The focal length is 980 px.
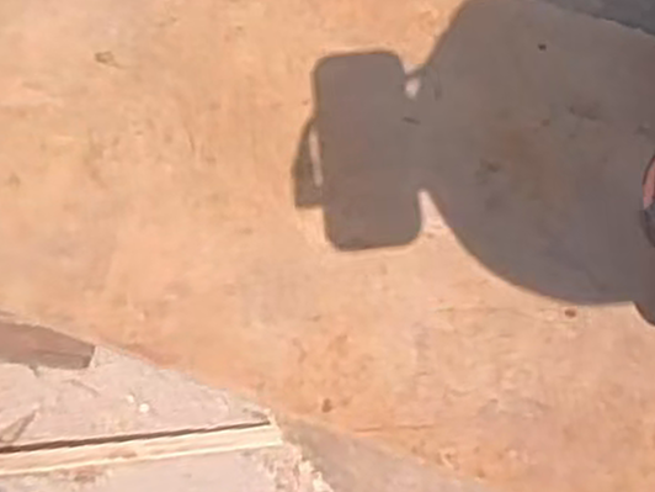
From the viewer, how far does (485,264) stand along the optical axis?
1.592ft

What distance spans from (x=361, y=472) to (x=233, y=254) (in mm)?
132

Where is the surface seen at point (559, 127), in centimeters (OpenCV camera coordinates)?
(12.3, -6.2, 50.0)

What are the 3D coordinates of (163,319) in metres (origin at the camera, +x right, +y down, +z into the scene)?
(-0.075, 0.035, 0.507)

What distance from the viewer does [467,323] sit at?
1.570 feet

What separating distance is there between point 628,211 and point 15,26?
0.345 m

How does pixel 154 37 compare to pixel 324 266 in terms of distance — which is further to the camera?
pixel 154 37

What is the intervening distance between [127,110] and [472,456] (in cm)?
25.4

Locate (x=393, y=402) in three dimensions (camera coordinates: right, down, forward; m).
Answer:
(0.034, 0.074, 0.475)

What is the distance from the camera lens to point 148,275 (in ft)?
1.685

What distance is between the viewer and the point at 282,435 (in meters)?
0.536

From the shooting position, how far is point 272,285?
501 millimetres

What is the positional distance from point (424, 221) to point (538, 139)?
0.074m

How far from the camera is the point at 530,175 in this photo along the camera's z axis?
1.624 feet

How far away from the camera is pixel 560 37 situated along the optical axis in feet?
1.679

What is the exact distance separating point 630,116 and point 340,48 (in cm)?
16.1

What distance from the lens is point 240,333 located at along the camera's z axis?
0.497 m

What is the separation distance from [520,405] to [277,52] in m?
0.228

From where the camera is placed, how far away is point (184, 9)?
55.5 centimetres
